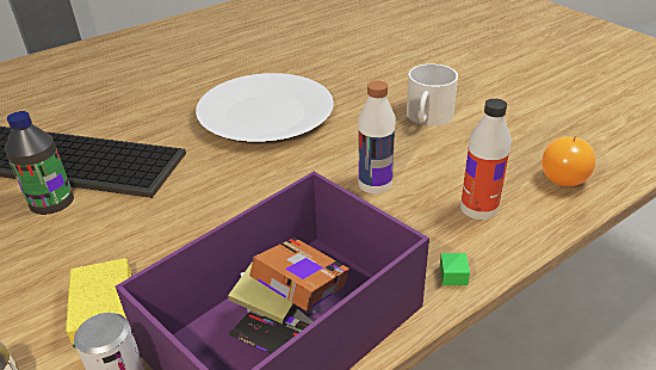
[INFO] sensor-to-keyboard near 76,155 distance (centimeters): 108.0
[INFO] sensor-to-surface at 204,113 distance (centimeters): 117.9
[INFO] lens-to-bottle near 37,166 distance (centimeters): 92.8
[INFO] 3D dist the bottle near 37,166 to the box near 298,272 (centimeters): 47.2
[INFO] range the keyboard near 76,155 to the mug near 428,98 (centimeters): 62.6
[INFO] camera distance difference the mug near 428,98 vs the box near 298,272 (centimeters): 42.3
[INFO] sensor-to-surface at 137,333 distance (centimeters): 70.4
